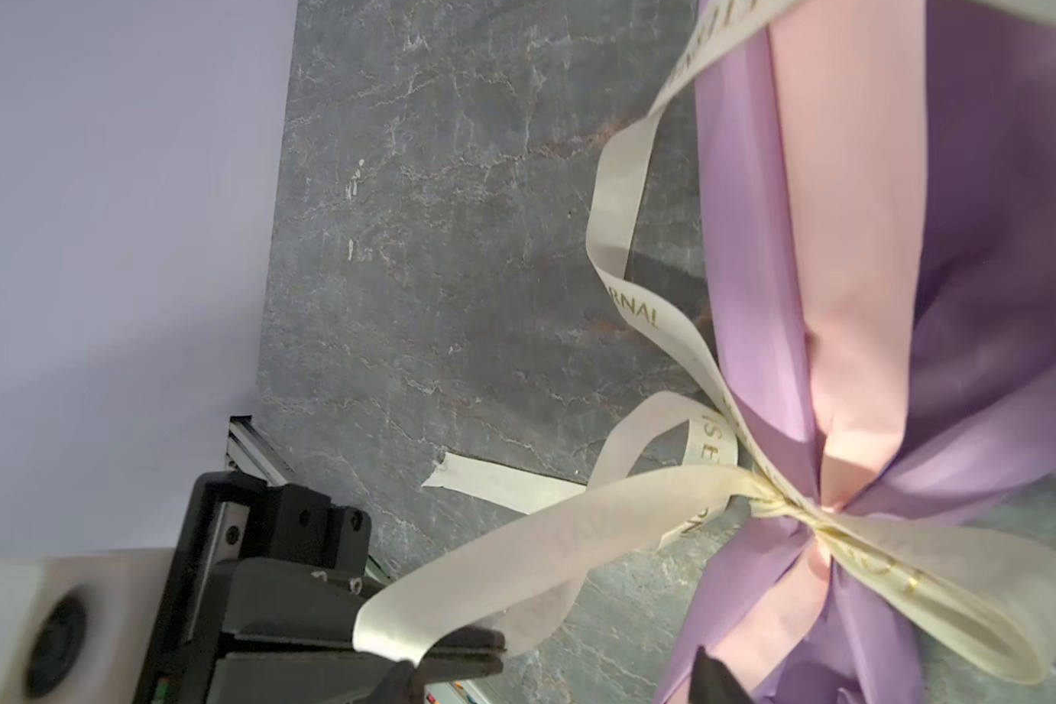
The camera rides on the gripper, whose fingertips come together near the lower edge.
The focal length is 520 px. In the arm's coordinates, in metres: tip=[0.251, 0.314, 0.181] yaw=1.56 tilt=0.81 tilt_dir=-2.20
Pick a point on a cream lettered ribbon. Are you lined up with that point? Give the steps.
Cream lettered ribbon: at (984, 588)
Spot straight below the gripper: (774, 526)
Error right in the image: about 0.061 m
Error up in the image: about 0.004 m
Image right, in the arm's axes = (cos(yaw), sin(yaw)) = (cos(1.56), sin(1.56)) = (0.011, 1.000)
Image up, in the arm's axes = (-sin(yaw), cos(yaw)) = (-1.000, 0.011)
Move = error right * image right + error up * image up = 0.061 * (0.011, 1.000) + 0.004 * (-1.000, 0.011) = (-0.003, 0.061) m
Target = tip + move = (0.251, 0.314) + (-0.003, 0.061) = (0.248, 0.375) m
Distance to move = sqrt((-0.003)^2 + 0.061^2) = 0.061 m
Lined up (within 0.02 m)? 0.061 >= 0.02, so no
